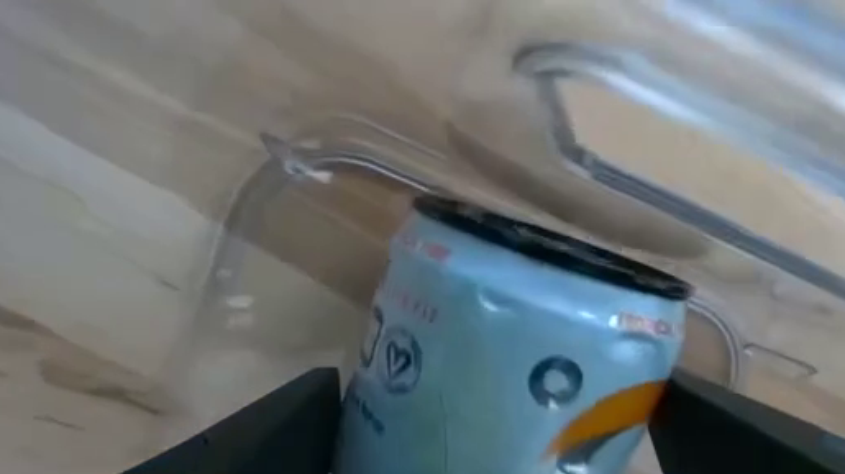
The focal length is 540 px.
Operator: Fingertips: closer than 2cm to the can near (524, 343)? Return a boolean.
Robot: False
